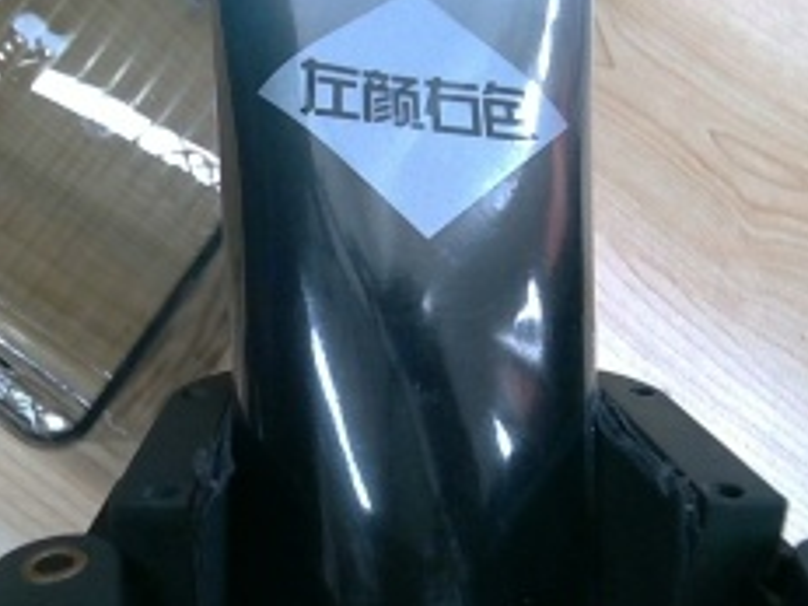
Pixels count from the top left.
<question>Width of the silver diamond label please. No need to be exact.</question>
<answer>2 cm</answer>
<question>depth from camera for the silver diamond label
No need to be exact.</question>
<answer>7 cm</answer>
